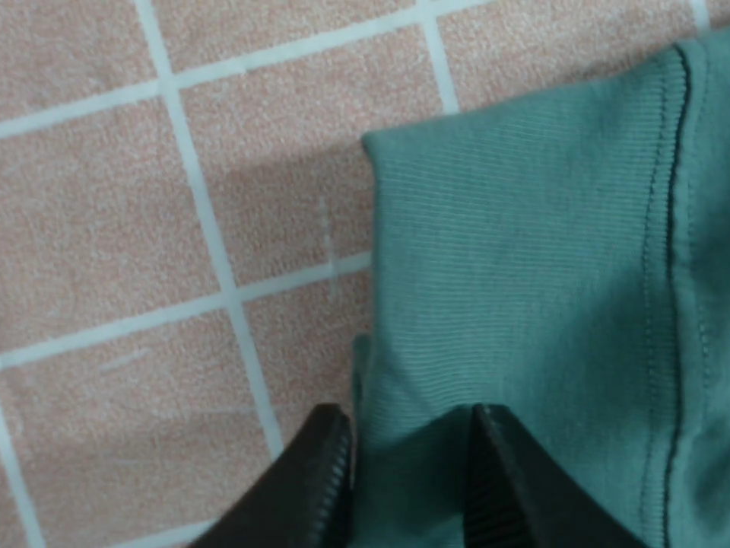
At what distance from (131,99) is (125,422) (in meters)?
0.056

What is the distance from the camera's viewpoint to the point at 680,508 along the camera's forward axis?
116 millimetres

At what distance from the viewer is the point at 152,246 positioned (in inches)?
4.76

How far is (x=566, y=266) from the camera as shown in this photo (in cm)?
11.3

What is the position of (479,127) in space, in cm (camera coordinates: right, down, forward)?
(1.8, -2.3, 10.9)

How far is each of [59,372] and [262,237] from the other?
0.042 meters

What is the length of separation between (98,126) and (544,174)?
0.076 m

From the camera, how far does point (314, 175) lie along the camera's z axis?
12.0cm

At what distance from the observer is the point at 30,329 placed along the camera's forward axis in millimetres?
122

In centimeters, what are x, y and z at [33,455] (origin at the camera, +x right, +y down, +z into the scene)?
(-5.7, 3.2, 12.2)

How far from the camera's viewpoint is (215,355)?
121 millimetres

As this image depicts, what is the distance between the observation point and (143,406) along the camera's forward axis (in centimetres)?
12.2

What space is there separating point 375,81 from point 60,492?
0.296 ft

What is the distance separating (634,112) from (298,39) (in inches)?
2.27

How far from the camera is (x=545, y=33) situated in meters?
0.119

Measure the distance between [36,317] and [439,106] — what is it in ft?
0.258

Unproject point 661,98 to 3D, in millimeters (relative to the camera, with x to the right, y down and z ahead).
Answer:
(48, -28, 110)

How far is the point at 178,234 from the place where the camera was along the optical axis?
4.75 inches
